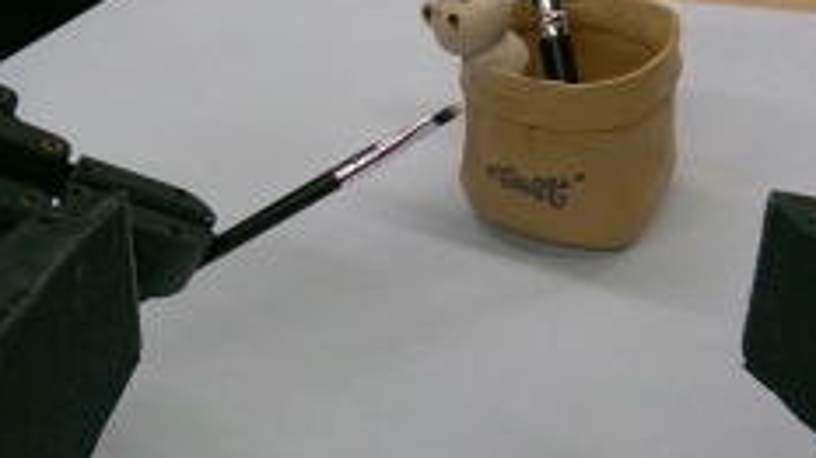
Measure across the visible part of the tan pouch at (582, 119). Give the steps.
Actual span ≈ 7.3 cm
Edges: (469, 111), (675, 126)
Span in pixels = √((675 − 469)² + (126 − 111)²) = 207 px
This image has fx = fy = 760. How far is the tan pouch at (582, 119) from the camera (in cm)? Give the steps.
Depth = focal length × actual span / span in pixels = 760 × 7.3 / 207 = 26.8 cm
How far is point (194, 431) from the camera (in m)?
0.265
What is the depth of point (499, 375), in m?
0.256
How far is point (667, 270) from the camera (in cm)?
27.6
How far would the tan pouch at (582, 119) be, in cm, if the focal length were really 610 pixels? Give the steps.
Depth = focal length × actual span / span in pixels = 610 × 7.3 / 207 = 21.5 cm
